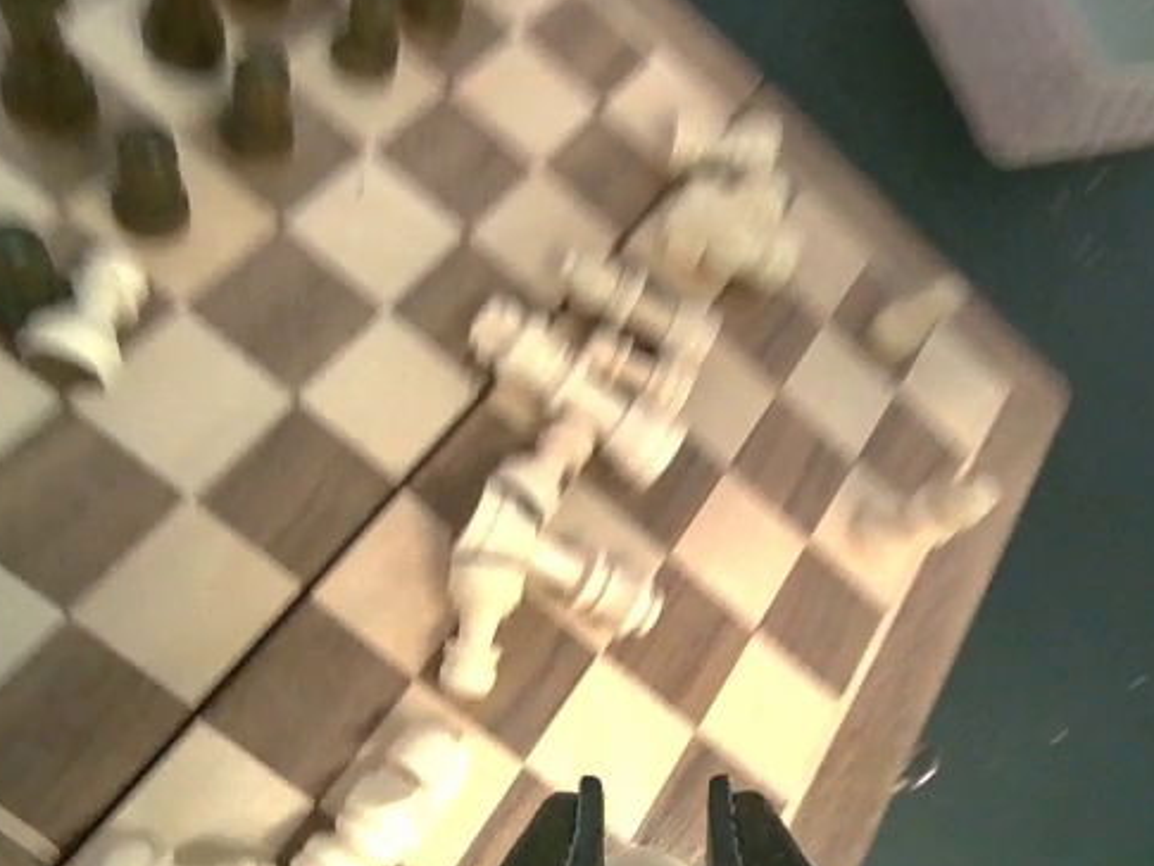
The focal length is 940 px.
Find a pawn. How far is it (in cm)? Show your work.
Position in the image: (255, 122)
Opposite edges: (256, 46), (256, 155)
Span in the image = 155 - 46 = 109 px
Physical span ≈ 2.4 cm
Distance = focal length × physical span / span in the image = 940 × 2.4 / 109 = 20.7 cm
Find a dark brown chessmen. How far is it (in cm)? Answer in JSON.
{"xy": [151, 203], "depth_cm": 18.7}
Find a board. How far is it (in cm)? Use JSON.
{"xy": [177, 572], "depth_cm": 18.1}
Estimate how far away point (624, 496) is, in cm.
22.9
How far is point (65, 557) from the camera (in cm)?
17.4
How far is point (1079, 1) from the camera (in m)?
0.43
